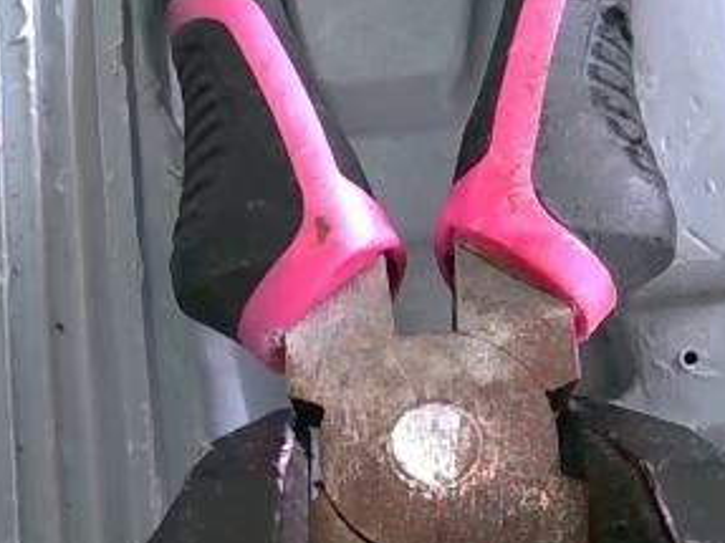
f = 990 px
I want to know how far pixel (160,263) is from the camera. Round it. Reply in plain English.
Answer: The depth is 0.12 m.
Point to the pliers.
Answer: (562,107)
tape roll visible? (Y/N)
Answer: N
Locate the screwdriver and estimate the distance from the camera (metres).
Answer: I can't see the screwdriver here.
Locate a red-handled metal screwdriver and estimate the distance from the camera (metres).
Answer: I'd need a view that shows the red-handled metal screwdriver, and this one doesn't.
